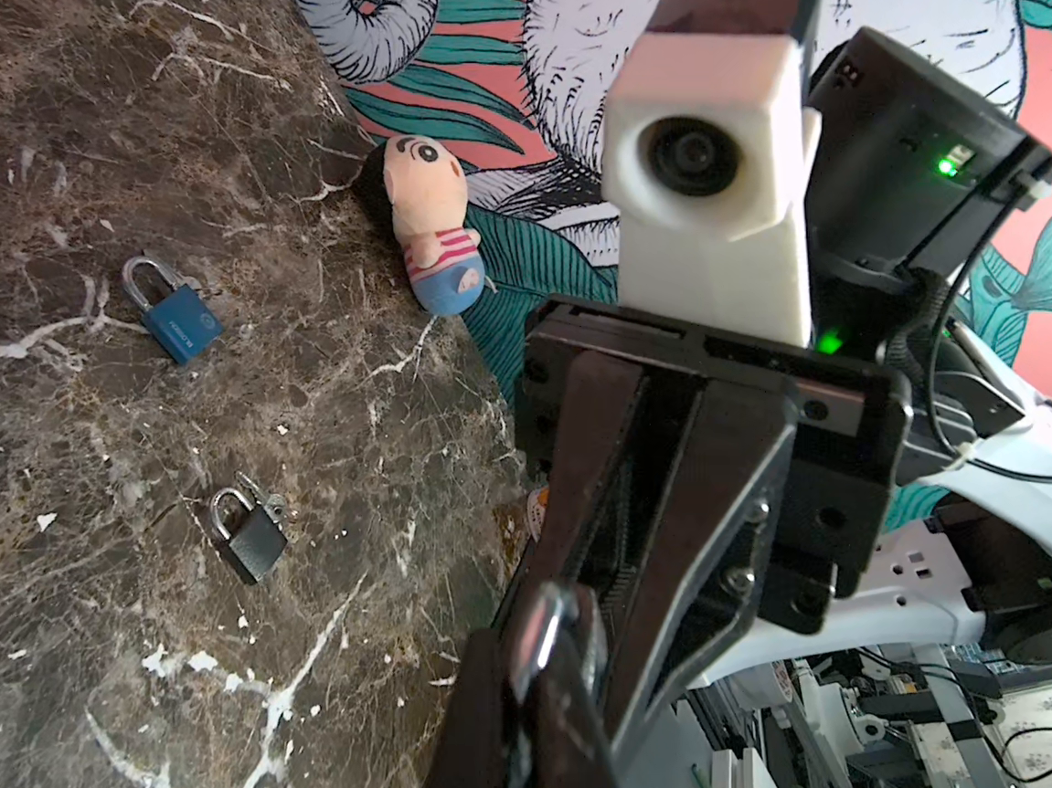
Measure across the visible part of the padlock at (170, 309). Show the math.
Actual size ≈ 6.6 cm
Edge pixels: (129, 259), (204, 349)
Apparent size = √((204 - 129)² + (349 - 259)²) = 117 px
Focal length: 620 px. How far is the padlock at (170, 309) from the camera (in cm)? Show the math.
Depth = focal length × actual size / apparent size = 620 × 6.6 / 117 = 35.0 cm
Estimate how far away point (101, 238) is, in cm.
35.9
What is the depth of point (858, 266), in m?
0.201
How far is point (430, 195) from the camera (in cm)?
58.7
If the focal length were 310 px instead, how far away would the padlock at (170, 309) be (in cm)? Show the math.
Depth = focal length × actual size / apparent size = 310 × 6.6 / 117 = 17.5 cm
